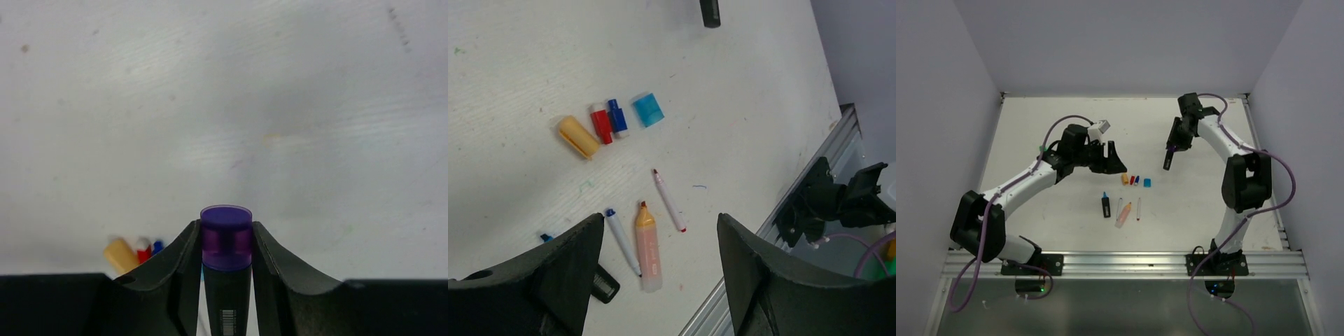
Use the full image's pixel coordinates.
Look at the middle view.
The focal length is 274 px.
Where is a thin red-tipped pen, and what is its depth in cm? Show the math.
Location: (668, 200)
Opposite edges: (652, 168), (685, 232)
Span in the image = sqrt((685 - 652)**2 + (232 - 168)**2) = 72 px
Real span ~ 9.0 cm
Distance from the camera = focal length * real span / span in the image = 274 * 9.0 / 72 = 34.2 cm
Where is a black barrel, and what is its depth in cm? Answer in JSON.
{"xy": [605, 283], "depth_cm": 27.1}
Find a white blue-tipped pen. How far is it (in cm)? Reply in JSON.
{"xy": [622, 242], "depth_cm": 28.8}
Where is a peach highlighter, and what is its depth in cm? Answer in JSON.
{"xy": [647, 246], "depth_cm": 29.9}
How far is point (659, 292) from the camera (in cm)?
32.5
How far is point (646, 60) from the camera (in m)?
0.31
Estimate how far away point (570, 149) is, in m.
0.26
